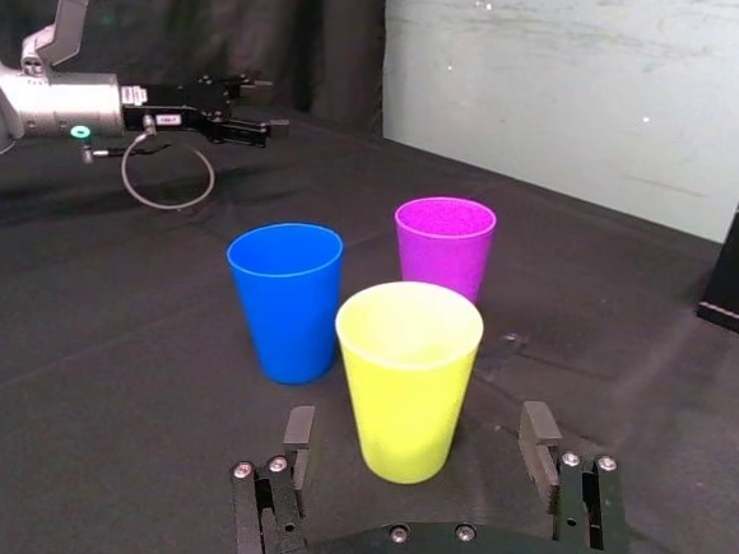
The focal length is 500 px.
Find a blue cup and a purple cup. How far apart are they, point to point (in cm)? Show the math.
Blue cup: pixel (286, 299), depth ≈ 25.9 cm
Purple cup: pixel (446, 246), depth ≈ 29.6 cm
Offset in the image plane ≈ 9.2 cm
Depth offset = 29.6 - 25.9 = 3.7 cm
Total distance = sqrt(offset in the image plane^2 + depth offset^2) = sqrt(9.2^2 + 3.7^2) = 9.9 cm
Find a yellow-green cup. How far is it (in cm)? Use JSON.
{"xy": [408, 382], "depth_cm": 19.4}
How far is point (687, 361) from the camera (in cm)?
32.4
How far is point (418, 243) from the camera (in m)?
0.302
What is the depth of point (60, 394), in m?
0.290
